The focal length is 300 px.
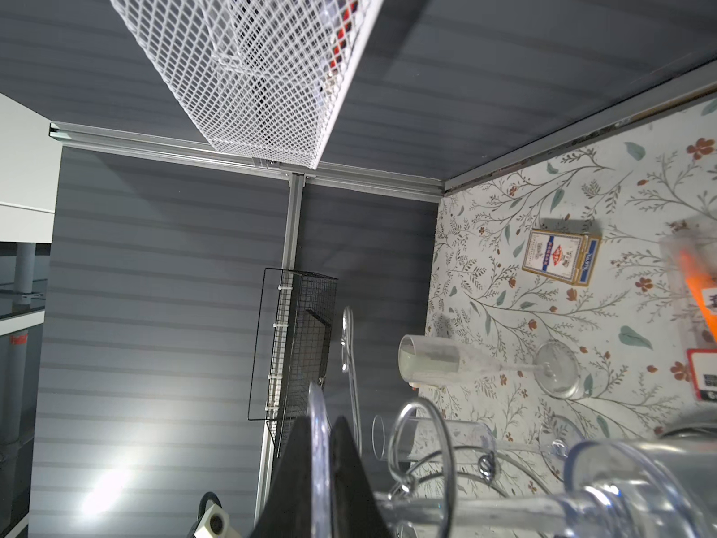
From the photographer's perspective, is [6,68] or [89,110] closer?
[6,68]

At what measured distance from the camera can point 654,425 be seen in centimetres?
33.5

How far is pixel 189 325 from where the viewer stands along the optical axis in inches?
28.10

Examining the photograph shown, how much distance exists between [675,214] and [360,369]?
655 mm

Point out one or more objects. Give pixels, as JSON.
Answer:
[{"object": "stem", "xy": [490, 510]}]

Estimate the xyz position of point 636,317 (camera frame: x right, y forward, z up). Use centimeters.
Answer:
(29.0, 35.8, -4.7)

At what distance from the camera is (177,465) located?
72.1 cm

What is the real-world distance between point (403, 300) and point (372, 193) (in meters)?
0.283

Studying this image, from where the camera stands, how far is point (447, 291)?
72.3cm

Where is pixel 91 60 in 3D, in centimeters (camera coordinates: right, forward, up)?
(-37.3, 37.2, 27.4)

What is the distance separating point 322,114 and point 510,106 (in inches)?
13.77

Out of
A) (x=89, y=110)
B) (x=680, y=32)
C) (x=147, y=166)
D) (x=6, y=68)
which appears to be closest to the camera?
(x=680, y=32)

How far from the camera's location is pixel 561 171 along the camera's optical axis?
46.0cm

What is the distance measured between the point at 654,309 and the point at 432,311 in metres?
0.458

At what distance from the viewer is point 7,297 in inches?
70.23

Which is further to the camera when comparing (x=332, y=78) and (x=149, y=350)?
(x=149, y=350)

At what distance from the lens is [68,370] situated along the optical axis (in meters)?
0.650

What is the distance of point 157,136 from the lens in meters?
0.645
